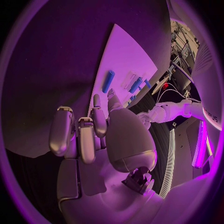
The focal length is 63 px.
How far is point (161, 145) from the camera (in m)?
1.387
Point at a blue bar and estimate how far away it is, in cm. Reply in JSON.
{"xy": [108, 81], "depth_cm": 13.6}
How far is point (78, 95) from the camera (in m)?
0.135
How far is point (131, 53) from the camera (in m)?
0.121
